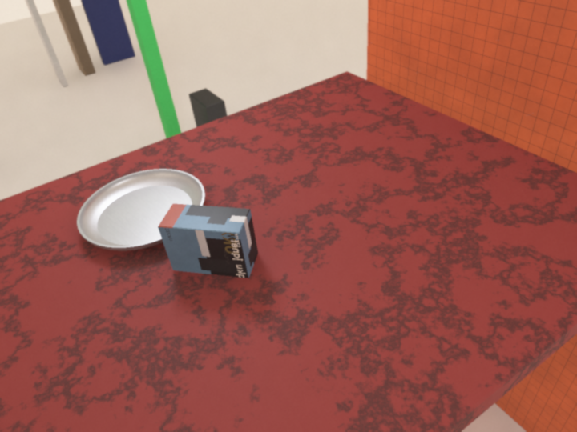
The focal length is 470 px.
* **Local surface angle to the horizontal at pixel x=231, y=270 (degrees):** 90°
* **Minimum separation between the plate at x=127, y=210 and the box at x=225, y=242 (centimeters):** 1 cm
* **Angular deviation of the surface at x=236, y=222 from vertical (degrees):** 90°
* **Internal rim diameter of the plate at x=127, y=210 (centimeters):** 16 cm
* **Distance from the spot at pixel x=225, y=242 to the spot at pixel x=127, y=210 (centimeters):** 21 cm
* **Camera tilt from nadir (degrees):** 51°
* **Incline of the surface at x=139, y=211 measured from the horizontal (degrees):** 0°
